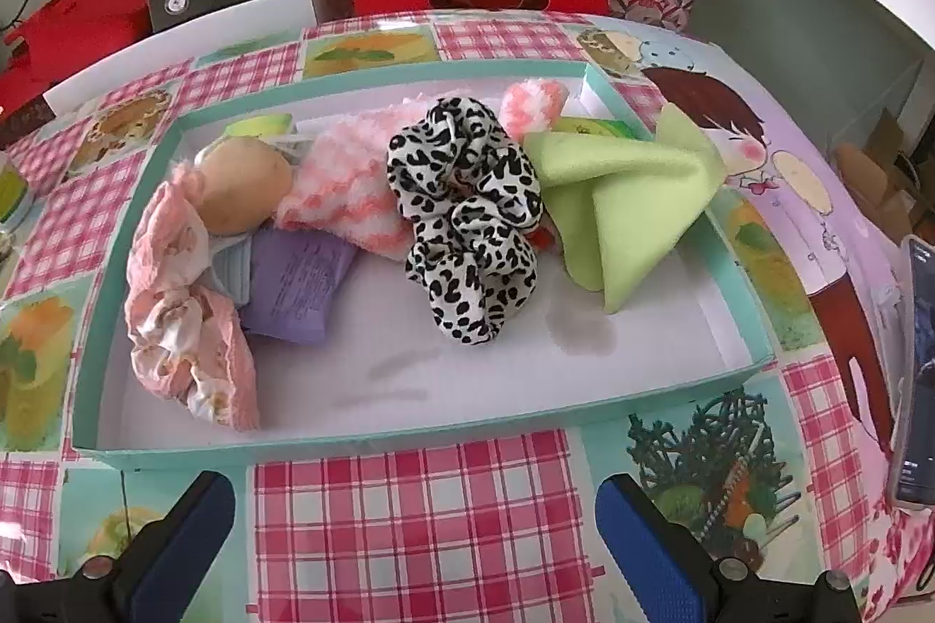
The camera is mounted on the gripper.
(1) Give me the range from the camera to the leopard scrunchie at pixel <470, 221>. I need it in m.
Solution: 0.158
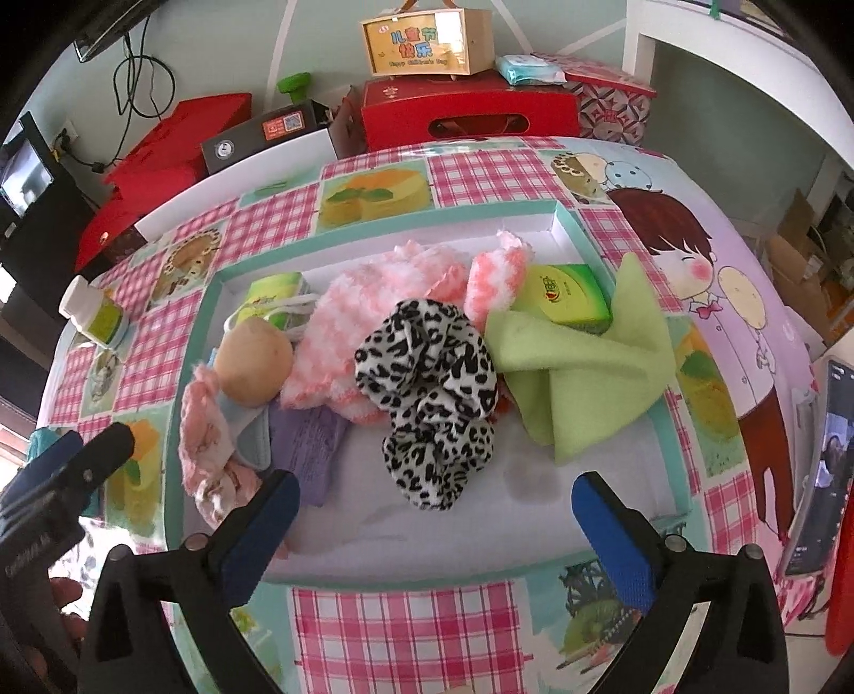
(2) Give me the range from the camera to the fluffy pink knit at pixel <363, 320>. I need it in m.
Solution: 0.183
